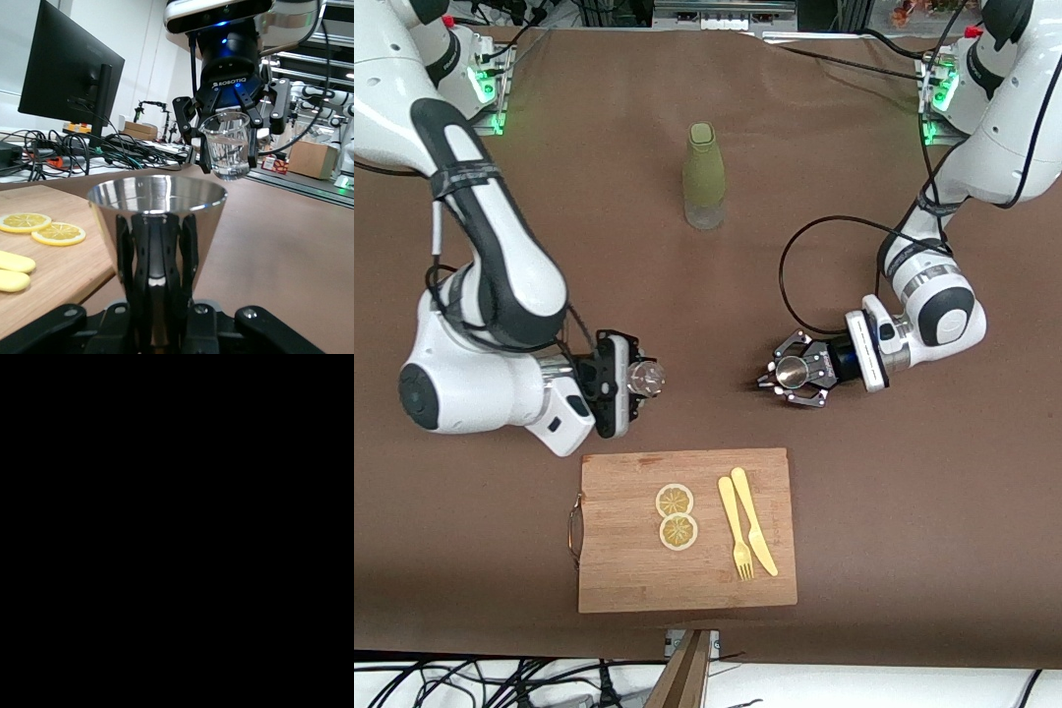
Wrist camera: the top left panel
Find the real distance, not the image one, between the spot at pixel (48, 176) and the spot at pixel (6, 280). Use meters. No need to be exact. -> 0.47 meters
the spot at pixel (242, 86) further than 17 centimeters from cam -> yes
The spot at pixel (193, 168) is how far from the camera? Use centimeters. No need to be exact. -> 134 centimeters
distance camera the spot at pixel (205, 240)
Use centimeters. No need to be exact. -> 10 centimeters
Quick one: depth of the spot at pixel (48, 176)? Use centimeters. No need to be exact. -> 66 centimeters
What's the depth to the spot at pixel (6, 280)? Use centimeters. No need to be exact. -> 23 centimeters
